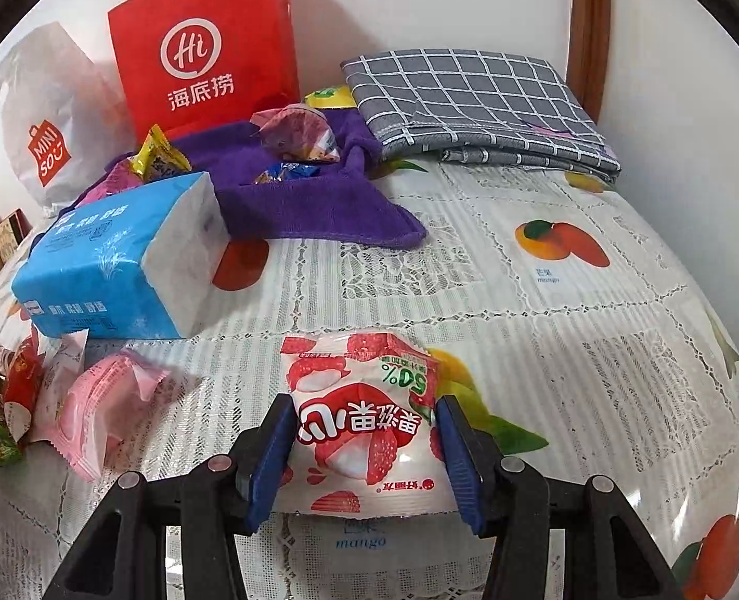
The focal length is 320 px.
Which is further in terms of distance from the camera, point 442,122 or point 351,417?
point 442,122

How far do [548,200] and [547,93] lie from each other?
0.856ft

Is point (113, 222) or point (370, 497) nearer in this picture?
point (370, 497)

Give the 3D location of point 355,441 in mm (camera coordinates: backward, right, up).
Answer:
(-96, -4, -46)

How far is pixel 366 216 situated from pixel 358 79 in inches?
10.23

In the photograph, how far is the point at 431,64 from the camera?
346mm

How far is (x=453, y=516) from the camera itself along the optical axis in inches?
3.55

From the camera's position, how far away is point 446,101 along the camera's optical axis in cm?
32.3

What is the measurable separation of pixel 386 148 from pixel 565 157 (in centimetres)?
21.0

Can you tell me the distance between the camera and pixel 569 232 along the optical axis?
21.1 centimetres

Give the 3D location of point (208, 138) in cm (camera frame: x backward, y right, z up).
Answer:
(-33.1, -20.1, 20.7)

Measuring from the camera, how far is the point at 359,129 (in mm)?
274

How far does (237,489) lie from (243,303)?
0.381 feet

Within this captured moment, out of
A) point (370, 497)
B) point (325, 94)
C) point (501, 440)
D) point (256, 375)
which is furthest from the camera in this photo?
point (325, 94)

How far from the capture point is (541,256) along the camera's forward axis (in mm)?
188

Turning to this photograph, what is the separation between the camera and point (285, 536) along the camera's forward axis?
86 mm

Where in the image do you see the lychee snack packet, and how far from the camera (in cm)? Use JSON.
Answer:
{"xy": [360, 420], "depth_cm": 10.0}

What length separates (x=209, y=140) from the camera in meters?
0.332
